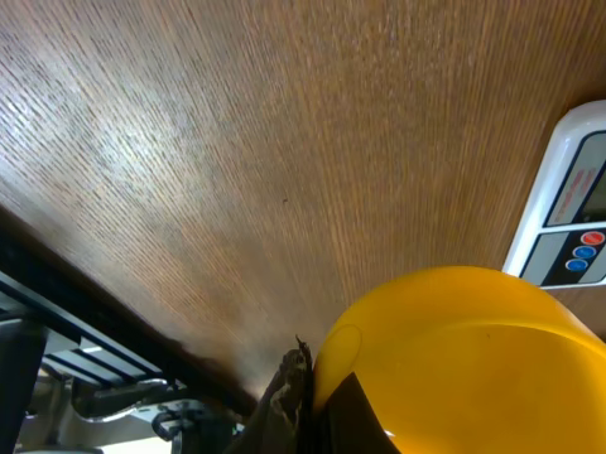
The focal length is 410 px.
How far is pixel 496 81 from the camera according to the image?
15.7 centimetres

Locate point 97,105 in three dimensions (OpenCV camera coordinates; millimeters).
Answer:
(-74, -44, 153)

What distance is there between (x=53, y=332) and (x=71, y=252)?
2.09 inches

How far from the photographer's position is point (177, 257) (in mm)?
235

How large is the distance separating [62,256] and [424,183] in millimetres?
195

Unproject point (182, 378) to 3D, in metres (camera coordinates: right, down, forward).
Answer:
(-0.102, 0.130, 0.354)

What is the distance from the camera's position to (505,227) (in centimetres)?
23.9

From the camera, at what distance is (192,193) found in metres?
0.194

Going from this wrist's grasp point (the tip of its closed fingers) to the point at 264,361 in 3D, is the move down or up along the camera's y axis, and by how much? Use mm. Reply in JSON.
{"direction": "down", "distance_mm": 91}

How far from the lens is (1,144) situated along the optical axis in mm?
164

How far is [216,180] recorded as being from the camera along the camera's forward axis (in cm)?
18.9

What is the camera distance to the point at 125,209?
0.199 m

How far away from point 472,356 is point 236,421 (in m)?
0.401

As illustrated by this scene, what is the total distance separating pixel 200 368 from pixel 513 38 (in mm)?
357

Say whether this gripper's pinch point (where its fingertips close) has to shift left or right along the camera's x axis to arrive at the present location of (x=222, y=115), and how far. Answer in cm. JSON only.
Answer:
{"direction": "left", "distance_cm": 3.5}

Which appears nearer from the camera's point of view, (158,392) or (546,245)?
(546,245)

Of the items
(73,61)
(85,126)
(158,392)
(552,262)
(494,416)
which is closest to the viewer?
(494,416)

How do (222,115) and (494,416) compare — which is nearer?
(494,416)

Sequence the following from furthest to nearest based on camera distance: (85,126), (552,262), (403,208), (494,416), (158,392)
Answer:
(158,392) → (552,262) → (403,208) → (85,126) → (494,416)

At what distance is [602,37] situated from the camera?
0.474 feet

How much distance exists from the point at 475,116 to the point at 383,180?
5.1 centimetres

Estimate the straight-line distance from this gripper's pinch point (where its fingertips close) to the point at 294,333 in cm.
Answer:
24.9

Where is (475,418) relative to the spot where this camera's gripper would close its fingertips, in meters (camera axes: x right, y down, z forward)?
(0.041, 0.017, 0.010)

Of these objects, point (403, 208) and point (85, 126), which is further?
point (403, 208)

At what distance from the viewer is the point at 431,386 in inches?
4.13

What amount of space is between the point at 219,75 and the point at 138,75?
0.090 ft

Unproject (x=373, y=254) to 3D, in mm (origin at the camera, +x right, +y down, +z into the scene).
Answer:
(43, 17, 249)
